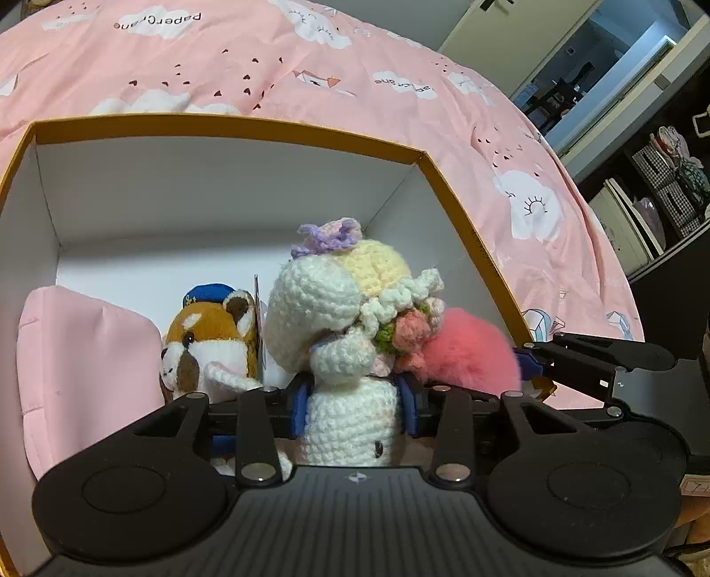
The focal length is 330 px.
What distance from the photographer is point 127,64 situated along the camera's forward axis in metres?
0.29

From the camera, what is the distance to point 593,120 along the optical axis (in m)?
2.11

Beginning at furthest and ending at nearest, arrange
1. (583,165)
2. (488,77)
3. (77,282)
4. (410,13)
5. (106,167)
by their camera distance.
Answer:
(488,77)
(583,165)
(410,13)
(77,282)
(106,167)

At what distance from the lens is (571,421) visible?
69 mm

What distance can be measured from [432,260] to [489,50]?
2258 millimetres

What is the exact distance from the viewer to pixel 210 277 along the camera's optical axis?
23.4 cm

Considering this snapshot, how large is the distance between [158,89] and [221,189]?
0.19 m

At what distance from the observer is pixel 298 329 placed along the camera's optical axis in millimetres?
116

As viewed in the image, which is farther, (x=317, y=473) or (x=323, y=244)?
(x=323, y=244)

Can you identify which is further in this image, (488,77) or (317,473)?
(488,77)

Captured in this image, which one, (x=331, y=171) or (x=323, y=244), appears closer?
(x=323, y=244)

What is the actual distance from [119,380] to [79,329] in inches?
1.28

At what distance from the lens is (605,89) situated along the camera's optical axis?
196.9 centimetres

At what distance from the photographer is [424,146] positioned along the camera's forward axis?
1.208 feet

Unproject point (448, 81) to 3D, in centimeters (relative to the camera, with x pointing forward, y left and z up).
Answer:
(75.6, -25.7, 59.7)

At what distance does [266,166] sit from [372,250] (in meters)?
0.12

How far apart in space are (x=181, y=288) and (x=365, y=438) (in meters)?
0.18

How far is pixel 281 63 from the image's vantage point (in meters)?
0.41

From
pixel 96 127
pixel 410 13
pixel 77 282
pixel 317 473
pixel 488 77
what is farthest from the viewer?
pixel 488 77

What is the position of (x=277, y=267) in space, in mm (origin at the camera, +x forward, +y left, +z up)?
(268, 65, 24)

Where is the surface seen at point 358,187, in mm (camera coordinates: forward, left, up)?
(274, -2, 93)

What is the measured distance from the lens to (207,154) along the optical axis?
0.18 meters

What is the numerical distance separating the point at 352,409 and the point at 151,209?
0.20 m
